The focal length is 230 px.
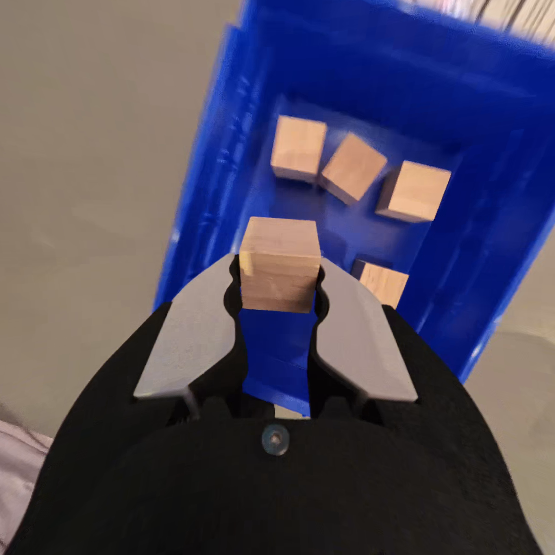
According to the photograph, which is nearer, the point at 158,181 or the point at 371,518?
the point at 371,518

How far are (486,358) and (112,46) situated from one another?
0.503 m

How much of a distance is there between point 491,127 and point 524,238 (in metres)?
0.097

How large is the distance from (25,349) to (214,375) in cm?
39.4

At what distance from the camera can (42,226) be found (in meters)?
0.270

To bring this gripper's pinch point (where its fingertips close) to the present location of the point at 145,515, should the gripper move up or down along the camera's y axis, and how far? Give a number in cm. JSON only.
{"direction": "down", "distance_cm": 5.0}

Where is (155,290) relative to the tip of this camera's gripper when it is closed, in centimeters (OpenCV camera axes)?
(-14.3, 2.5, 12.9)

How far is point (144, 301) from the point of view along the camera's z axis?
10.85 inches

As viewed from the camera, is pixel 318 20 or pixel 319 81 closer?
pixel 318 20

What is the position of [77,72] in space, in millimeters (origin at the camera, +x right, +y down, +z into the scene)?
(-205, -210, 239)

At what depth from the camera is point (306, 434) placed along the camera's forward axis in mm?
50

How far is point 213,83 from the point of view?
0.448ft

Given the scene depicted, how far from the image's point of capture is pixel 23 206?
268 millimetres

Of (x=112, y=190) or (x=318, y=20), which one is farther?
(x=112, y=190)

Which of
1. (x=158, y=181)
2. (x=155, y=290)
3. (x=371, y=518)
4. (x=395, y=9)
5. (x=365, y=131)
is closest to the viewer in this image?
(x=371, y=518)

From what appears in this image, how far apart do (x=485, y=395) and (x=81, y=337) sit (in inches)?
18.93

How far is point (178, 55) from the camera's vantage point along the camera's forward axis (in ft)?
0.749

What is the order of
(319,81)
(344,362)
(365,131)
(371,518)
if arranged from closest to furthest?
(371,518) < (344,362) < (319,81) < (365,131)

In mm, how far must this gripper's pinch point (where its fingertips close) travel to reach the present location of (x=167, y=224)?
173

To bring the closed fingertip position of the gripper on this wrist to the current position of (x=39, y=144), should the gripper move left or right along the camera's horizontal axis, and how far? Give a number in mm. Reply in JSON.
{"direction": "left", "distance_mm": 260}

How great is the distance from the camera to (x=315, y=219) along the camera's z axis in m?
0.240

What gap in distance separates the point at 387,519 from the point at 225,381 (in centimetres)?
4.7

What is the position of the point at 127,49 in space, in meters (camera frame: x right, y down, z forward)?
(-0.149, -0.226, 0.231)

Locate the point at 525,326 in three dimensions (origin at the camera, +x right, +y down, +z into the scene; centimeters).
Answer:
(25.8, 5.1, 24.2)

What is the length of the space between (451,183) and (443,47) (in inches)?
4.66

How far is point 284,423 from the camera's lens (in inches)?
2.02

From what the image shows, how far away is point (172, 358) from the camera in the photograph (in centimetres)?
6.9
